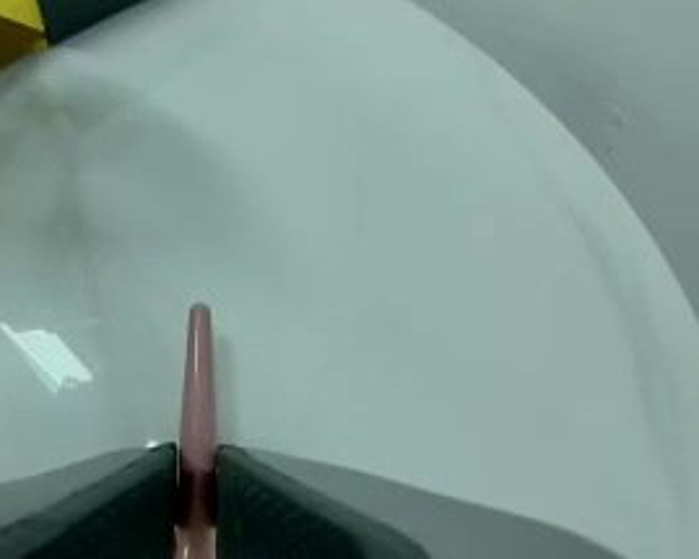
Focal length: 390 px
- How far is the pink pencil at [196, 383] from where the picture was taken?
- 11.8 centimetres
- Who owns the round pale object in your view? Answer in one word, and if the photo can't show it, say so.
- Unknown
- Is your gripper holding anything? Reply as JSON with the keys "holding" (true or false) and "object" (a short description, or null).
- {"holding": true, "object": "slim pink tapered stick"}
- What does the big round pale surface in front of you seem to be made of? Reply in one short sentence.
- It seems to be made of a smooth, glossy material such as glazed ceramic or plastic.
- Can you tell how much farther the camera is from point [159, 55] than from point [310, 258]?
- 3.0 centimetres
